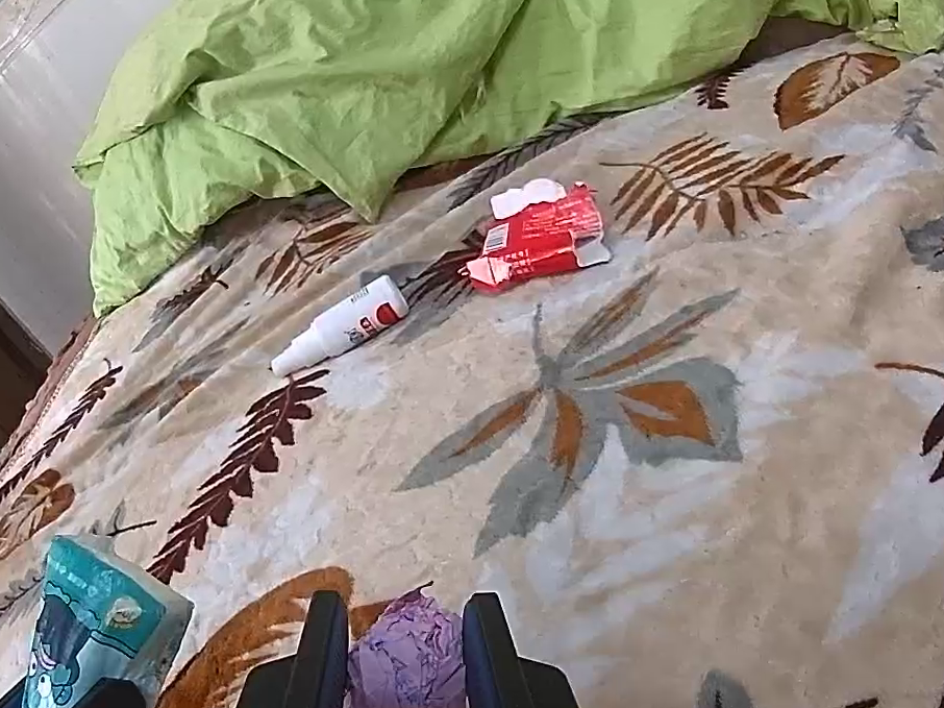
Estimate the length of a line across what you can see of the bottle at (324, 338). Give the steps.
Physical size: about 10.1 cm
Edge pixels: (273, 371), (400, 291)
Size in the image = sqrt((400 - 273)^2 + (371 - 291)^2) = 150 px
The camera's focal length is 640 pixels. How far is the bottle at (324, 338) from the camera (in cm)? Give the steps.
Distance from the camera = focal length * physical size / size in the image = 640 * 10.1 / 150 = 43.1 cm
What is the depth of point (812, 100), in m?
0.354
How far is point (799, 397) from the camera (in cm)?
21.3
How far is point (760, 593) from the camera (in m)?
0.173
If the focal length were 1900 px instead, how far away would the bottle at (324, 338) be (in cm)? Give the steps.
Distance from the camera = focal length * physical size / size in the image = 1900 * 10.1 / 150 = 127.9 cm
